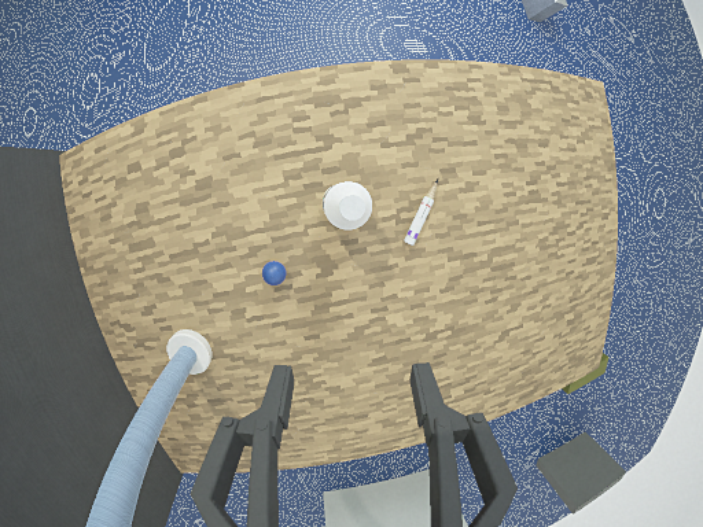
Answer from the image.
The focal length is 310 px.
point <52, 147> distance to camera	89.7 cm
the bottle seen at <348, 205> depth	35.1 cm
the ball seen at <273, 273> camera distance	46.1 cm
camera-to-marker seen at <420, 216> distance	49.1 cm
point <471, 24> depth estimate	102.0 cm
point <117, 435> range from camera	42.7 cm
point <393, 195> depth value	49.5 cm
